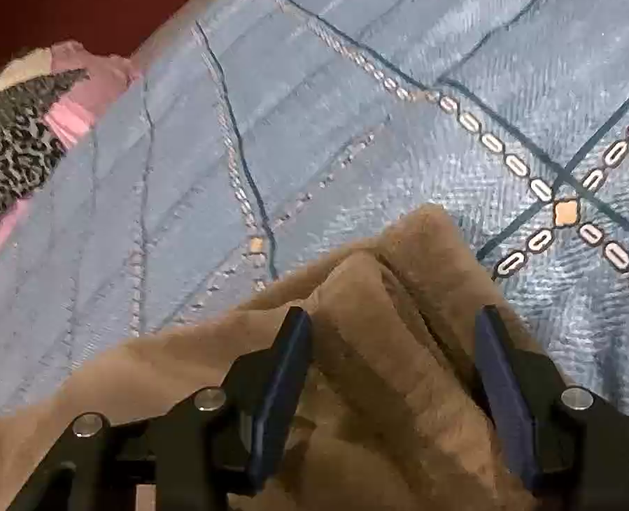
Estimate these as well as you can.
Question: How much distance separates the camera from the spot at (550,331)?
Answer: 13 centimetres

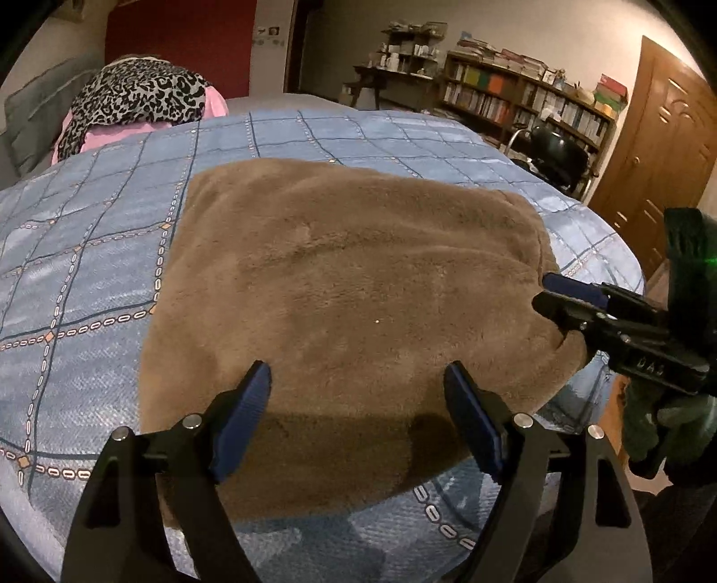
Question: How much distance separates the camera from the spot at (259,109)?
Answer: 153 centimetres

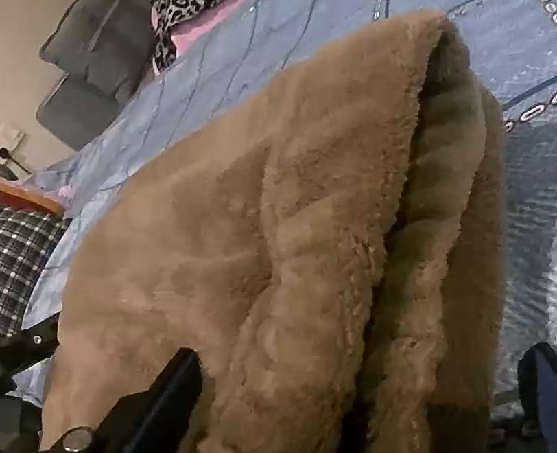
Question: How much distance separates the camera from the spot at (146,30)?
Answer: 165 centimetres

